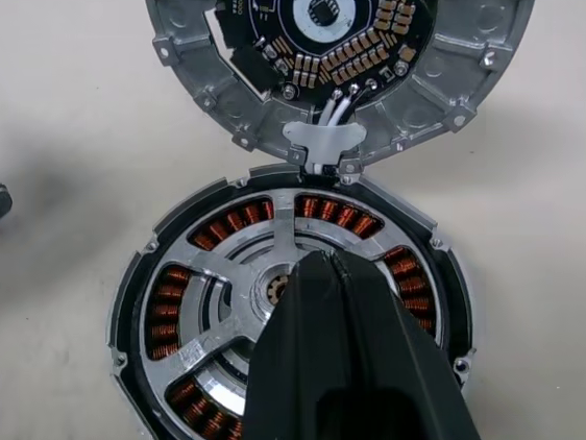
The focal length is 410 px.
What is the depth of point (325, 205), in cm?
13.0
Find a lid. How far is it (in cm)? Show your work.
Pixel: (356, 64)
Endpoints: (175, 71), (502, 71)
Apparent span = 502 - 175 = 327 px
Actual span ~ 8.7 cm
Distance = focal length * actual span / apparent span = 410 * 8.7 / 327 = 10.9 cm
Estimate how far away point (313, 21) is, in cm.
10.8
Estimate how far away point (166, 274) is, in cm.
12.1
